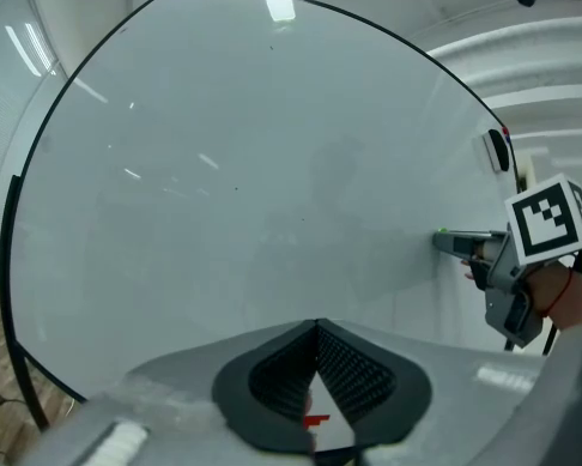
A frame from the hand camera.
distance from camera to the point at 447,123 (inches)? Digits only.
10.0
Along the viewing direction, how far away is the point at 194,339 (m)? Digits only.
0.178
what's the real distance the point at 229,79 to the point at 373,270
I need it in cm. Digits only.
32.1
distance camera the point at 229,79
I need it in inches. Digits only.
7.8
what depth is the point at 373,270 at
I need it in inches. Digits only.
8.3
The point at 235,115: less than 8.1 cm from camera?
nope
